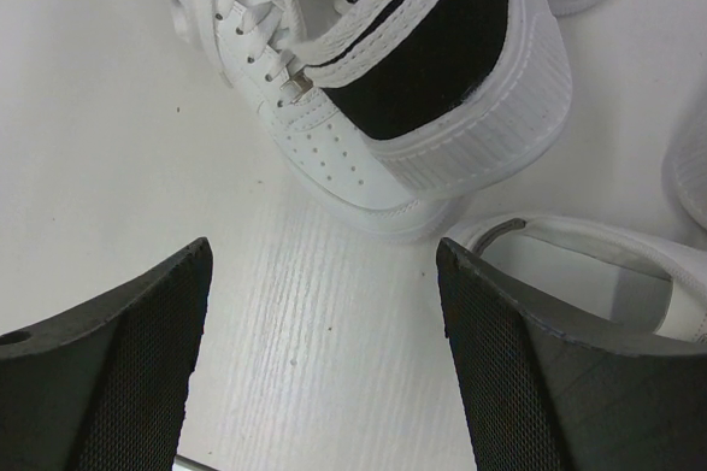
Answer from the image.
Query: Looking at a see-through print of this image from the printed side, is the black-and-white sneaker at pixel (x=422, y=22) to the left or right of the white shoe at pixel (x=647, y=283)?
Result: left
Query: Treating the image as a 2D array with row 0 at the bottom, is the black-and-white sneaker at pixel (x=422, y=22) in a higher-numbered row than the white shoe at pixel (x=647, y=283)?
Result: yes
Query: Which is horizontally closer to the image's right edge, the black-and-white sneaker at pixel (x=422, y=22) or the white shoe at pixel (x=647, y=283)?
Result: the white shoe
